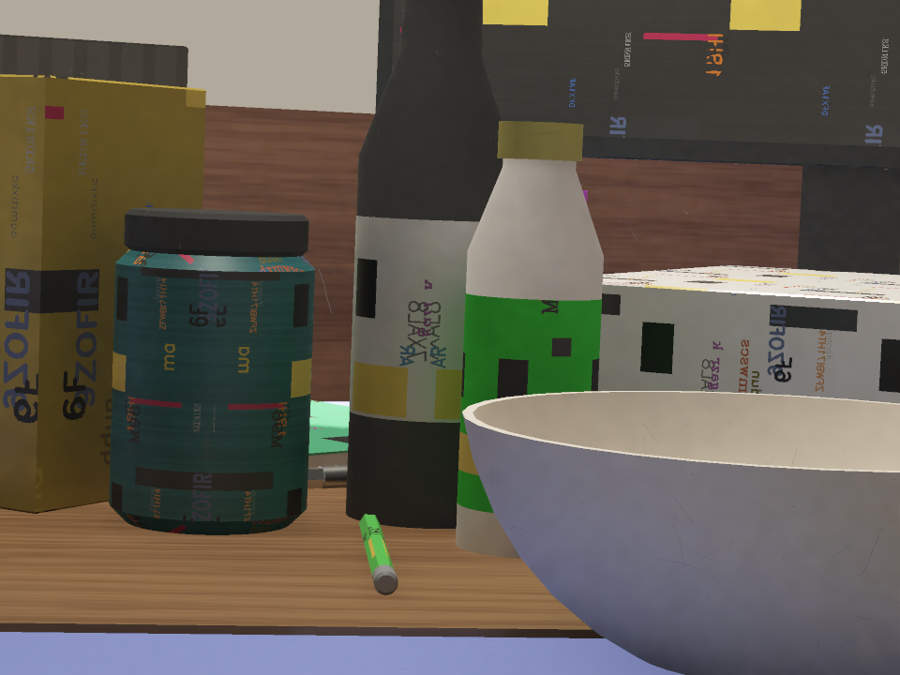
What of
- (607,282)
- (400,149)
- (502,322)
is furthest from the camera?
(607,282)

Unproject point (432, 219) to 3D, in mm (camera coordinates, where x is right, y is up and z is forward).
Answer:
(-6, 43, 780)

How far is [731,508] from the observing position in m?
0.51

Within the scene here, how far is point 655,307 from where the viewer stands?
833 mm

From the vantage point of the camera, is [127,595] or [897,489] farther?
[127,595]

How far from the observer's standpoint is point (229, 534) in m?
0.76

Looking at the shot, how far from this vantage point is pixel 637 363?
32.96 inches

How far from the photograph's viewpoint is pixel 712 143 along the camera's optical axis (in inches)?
45.95

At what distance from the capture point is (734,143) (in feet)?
3.82

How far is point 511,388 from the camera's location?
732 millimetres

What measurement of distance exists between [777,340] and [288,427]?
19.3cm

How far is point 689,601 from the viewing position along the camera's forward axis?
533 millimetres

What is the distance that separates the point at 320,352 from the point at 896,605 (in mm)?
899

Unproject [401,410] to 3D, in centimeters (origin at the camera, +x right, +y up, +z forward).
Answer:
(-1.8, -2.7, 78.7)

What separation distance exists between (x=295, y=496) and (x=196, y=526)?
1.57 inches

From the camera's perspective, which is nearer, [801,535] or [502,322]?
[801,535]

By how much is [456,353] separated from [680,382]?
99mm
